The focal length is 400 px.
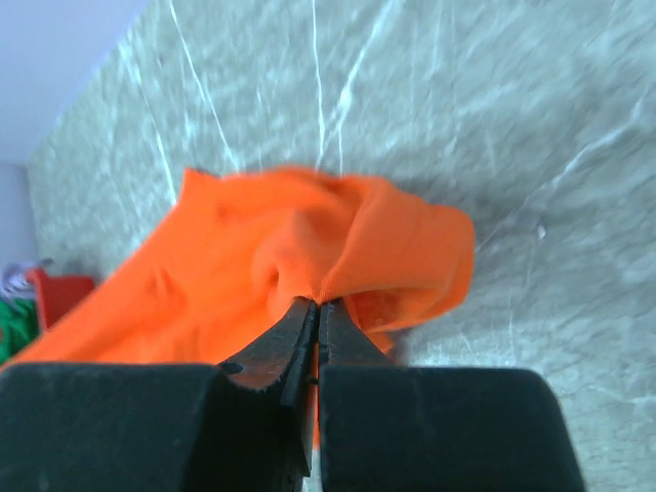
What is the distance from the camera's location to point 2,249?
771mm

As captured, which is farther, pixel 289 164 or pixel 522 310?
pixel 289 164

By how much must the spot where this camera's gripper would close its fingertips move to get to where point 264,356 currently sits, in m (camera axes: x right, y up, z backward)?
(-0.009, -0.004, 0.067)

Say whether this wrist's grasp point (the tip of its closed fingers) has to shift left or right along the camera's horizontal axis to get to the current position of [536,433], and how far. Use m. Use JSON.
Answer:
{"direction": "right", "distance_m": 0.021}

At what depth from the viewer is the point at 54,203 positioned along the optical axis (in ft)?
2.333

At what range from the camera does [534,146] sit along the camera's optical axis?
25.1cm

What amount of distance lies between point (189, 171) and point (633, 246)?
0.408m

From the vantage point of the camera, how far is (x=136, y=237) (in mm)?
542

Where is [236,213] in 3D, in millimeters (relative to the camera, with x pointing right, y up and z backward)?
(-95, 29, -383)

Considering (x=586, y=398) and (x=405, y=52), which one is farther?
(x=405, y=52)

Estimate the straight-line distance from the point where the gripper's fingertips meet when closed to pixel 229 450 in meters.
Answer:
0.110

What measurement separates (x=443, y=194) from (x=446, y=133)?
0.140ft

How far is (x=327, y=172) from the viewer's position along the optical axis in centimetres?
34.7

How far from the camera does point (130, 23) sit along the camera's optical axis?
0.536 m

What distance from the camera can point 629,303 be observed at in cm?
22.3

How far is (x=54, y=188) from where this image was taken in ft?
2.328

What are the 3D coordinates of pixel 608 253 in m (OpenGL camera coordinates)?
(0.156, -0.006, -0.229)

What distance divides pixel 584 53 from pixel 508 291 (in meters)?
0.149

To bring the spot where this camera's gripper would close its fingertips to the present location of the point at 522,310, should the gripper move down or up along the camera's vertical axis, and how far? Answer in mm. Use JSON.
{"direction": "down", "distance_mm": 24}

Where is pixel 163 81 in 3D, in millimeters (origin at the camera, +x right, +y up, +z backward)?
(-214, 201, -495)

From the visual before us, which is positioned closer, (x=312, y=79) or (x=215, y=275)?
(x=312, y=79)

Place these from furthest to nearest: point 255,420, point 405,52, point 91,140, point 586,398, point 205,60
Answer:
point 91,140
point 205,60
point 405,52
point 586,398
point 255,420

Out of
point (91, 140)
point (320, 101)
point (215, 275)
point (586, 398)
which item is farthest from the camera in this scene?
point (91, 140)

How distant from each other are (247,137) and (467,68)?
22.4 cm

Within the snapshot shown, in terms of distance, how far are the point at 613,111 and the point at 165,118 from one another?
0.462 meters

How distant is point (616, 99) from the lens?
0.738 ft

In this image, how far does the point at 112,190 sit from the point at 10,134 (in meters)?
0.313
